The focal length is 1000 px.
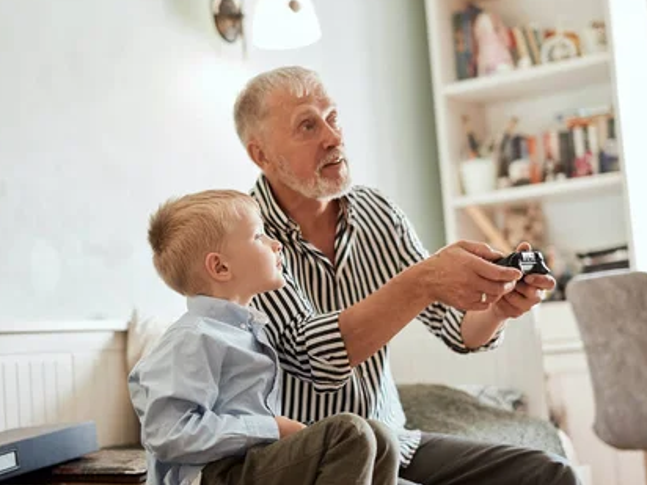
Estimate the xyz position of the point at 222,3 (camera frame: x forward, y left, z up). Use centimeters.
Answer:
(290, 29, 69)

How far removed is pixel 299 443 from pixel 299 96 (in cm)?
77

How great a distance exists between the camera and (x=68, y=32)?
2378 millimetres

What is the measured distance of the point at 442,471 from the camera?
1.66 metres

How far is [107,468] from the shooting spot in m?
1.79

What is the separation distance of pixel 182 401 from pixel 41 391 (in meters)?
1.00

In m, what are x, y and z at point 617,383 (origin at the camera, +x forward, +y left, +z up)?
(2.70, -0.79, -0.38)

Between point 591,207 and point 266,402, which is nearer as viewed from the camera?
point 266,402

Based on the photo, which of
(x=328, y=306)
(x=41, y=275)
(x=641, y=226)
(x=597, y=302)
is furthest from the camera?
(x=641, y=226)

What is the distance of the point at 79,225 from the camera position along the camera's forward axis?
7.76 feet

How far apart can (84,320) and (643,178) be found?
6.94ft

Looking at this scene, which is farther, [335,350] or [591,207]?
[591,207]

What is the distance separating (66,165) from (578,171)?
6.75 ft

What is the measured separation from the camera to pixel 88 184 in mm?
2399

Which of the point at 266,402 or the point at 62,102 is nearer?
the point at 266,402

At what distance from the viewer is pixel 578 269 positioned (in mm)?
3771

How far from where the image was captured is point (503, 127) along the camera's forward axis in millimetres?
4055

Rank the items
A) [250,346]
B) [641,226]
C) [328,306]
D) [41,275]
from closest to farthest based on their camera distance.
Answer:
[250,346] < [328,306] < [41,275] < [641,226]

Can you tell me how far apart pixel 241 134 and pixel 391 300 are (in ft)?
1.87

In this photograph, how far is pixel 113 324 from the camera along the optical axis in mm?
2386

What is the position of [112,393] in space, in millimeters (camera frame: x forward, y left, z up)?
(2373, 504, -360)

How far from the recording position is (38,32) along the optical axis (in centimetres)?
229

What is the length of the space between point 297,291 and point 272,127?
1.09 ft
